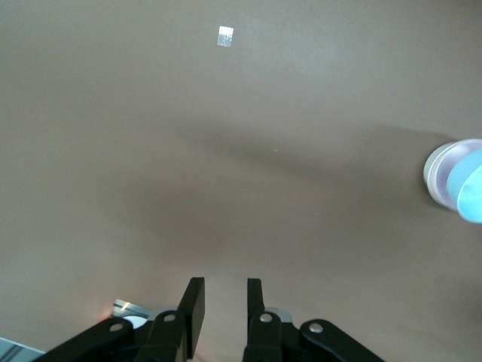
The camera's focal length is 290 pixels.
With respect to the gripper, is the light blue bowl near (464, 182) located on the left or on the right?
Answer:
right
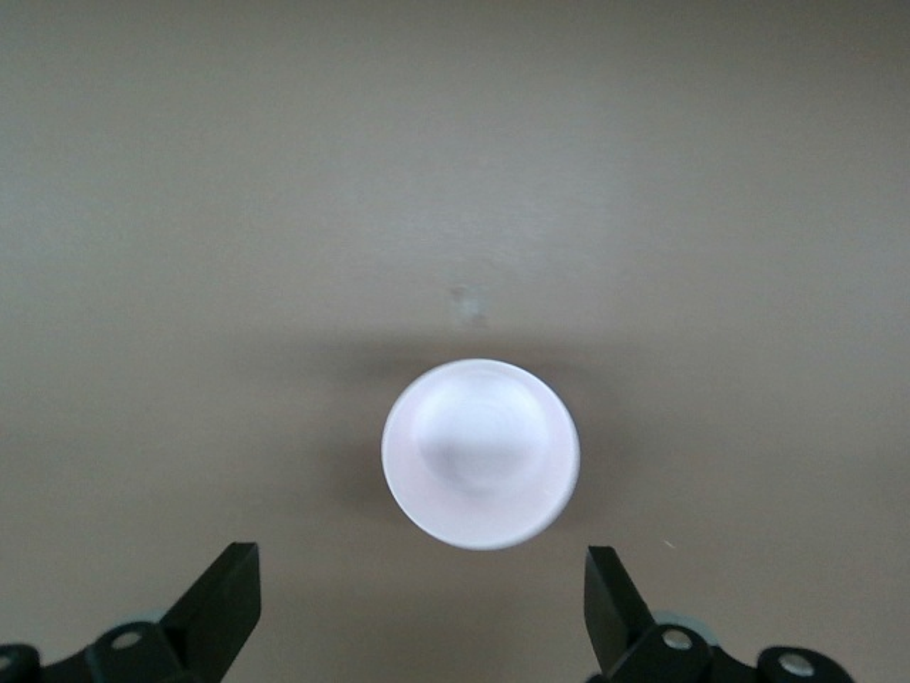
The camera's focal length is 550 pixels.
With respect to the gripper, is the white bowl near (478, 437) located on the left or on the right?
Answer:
right
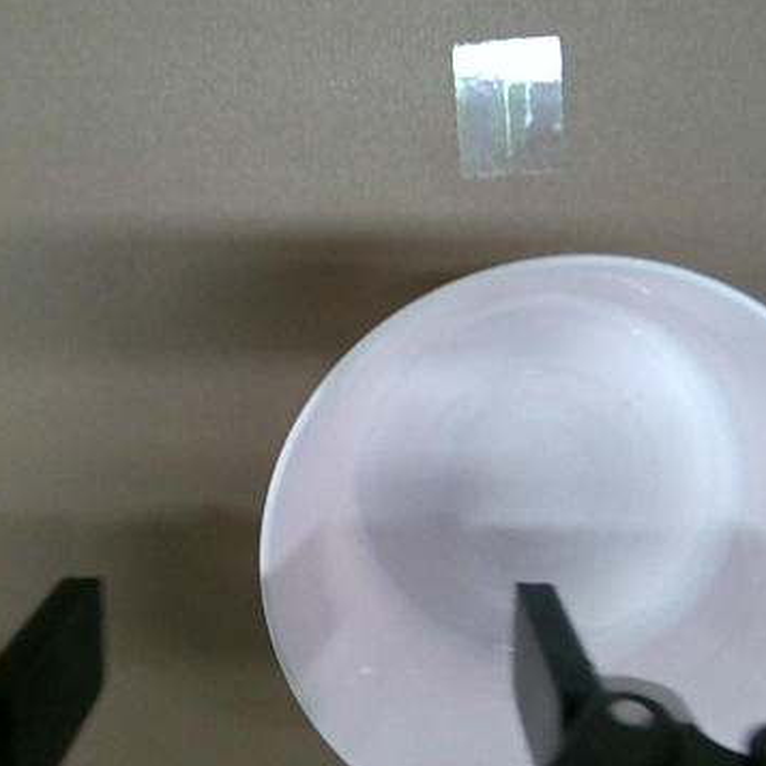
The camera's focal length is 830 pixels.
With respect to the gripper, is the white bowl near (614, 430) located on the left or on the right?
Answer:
right
